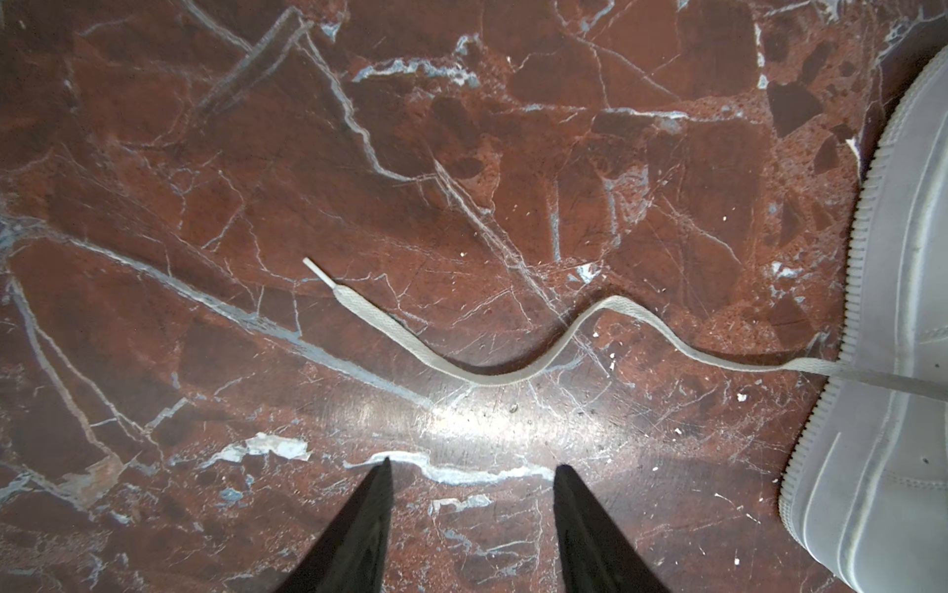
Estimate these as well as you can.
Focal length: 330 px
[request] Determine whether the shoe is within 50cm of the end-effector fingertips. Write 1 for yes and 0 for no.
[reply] 1
